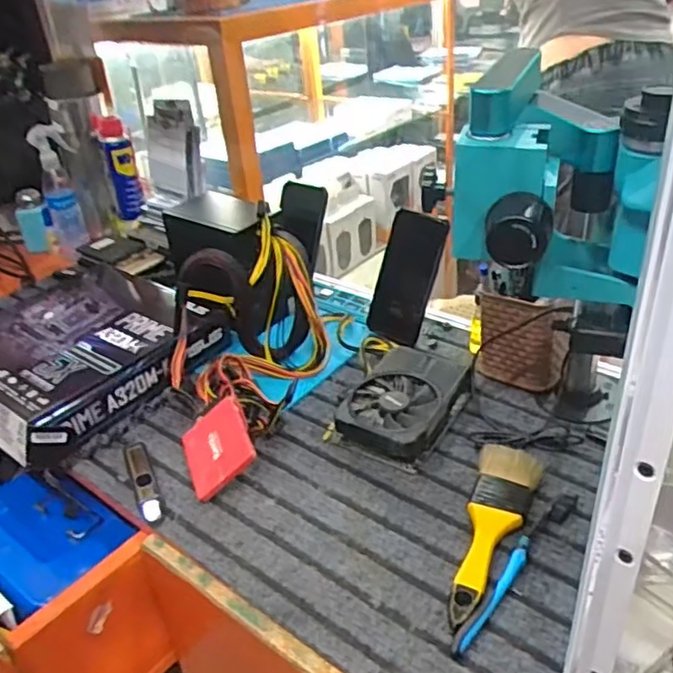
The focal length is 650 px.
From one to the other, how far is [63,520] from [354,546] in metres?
0.366

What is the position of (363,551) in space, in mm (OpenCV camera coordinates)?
(23, 187, 567)

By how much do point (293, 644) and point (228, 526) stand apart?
0.442 ft

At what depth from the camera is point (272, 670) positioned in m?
0.798

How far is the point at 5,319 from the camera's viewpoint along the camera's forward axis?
0.925 metres

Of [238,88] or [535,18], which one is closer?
[238,88]

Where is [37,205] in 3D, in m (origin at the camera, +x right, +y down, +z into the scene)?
(-0.525, -0.230, 1.148)

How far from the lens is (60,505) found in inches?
29.44

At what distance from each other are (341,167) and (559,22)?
0.552 metres

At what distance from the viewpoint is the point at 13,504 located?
719 mm

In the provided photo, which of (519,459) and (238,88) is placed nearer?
(519,459)

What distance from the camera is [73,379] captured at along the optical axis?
2.413ft

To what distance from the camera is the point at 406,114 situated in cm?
142.5

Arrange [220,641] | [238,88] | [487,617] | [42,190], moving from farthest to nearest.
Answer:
[42,190]
[238,88]
[220,641]
[487,617]

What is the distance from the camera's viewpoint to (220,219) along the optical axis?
1.043 meters

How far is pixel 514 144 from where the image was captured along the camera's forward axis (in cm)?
50.6

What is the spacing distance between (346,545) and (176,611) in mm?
231

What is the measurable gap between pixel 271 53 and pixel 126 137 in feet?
3.539

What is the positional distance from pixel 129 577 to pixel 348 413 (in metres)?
0.262

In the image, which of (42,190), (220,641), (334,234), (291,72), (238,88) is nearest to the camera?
(220,641)

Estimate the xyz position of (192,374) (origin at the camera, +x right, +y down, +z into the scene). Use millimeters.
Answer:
(-178, 47, 808)

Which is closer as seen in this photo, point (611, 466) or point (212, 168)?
point (611, 466)

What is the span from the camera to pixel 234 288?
0.763 m
